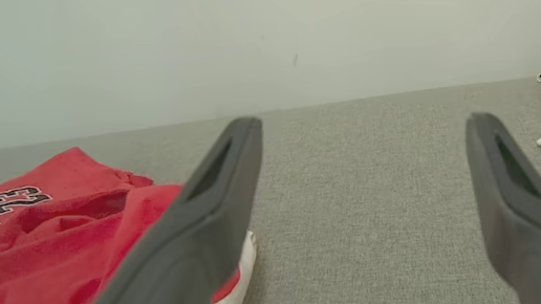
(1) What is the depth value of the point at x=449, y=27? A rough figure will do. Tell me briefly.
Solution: Approximately 59 cm.
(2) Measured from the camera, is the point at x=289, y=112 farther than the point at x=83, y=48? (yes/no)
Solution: No.
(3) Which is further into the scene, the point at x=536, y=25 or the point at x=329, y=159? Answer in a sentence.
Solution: The point at x=536, y=25 is further.
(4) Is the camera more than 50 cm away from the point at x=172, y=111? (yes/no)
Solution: Yes.
